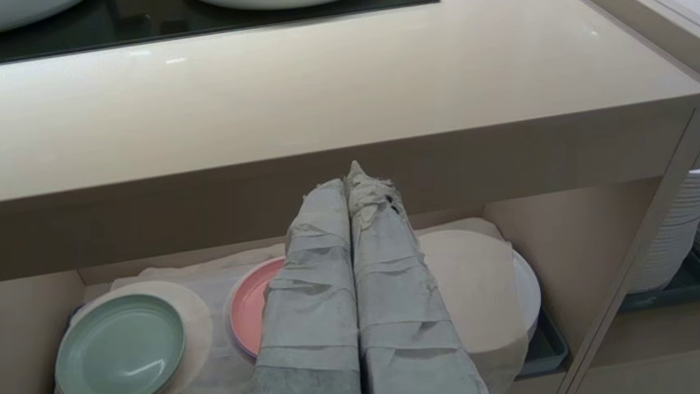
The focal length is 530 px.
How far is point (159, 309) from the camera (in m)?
0.825
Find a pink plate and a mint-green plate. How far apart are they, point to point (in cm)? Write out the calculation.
Pink plate: at (248, 295), depth: about 84.0 cm
Mint-green plate: at (120, 354), depth: about 78.7 cm
Difference across the image: about 20.4 cm
Depth difference = 84.0 - 78.7 = 5.3 cm
Total distance = sqrt(difference across the image^2 + depth difference^2) = sqrt(20.4^2 + 5.3^2) = 21.1 cm
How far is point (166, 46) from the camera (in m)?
0.612
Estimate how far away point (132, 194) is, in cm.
43.9
